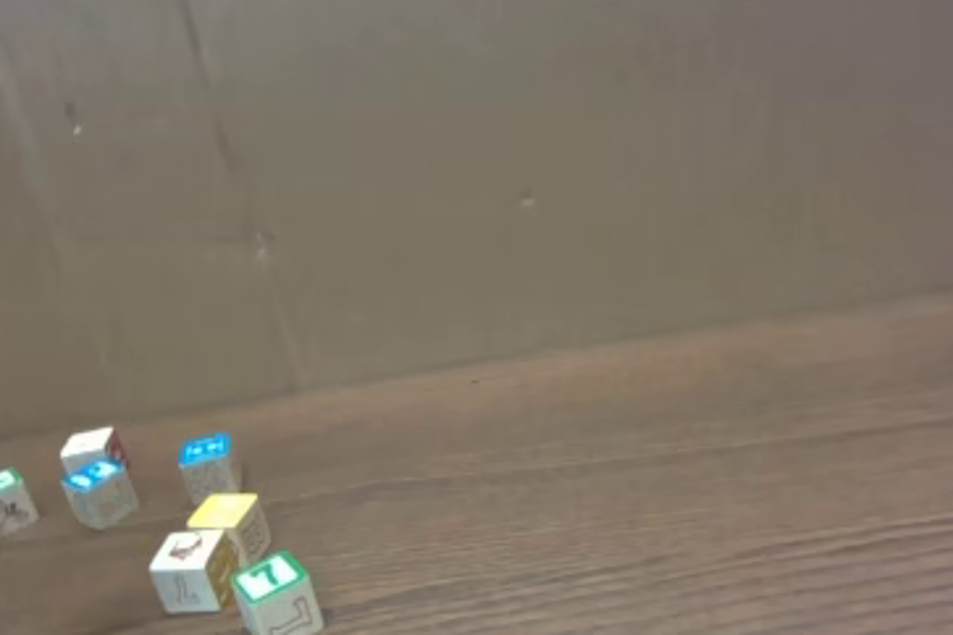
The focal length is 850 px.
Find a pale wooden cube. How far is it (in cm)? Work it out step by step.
Location: (195, 562)
Opposite edges: (192, 531), (192, 612)
Span in pixels = 612 - 531 = 81 px
Physical span ≈ 4.0 cm
Depth = focal length · physical span / span in pixels = 850 · 4.0 / 81 = 42.0 cm
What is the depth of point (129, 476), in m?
0.578
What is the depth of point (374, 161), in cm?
57.2
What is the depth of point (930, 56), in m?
0.524
